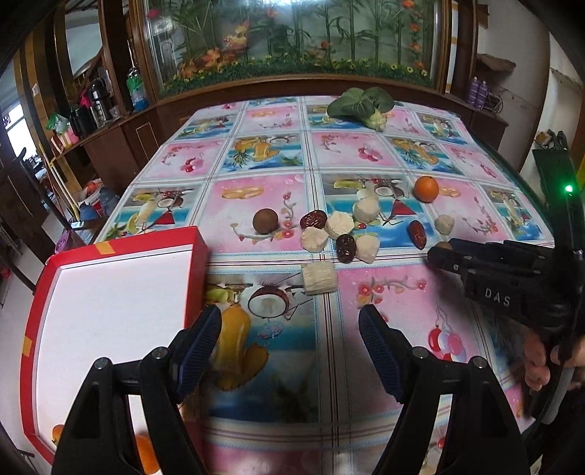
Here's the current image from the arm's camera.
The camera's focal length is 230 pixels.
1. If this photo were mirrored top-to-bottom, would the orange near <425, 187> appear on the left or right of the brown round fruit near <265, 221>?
Right
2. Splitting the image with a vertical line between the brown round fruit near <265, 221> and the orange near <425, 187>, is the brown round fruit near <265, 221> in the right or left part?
Left
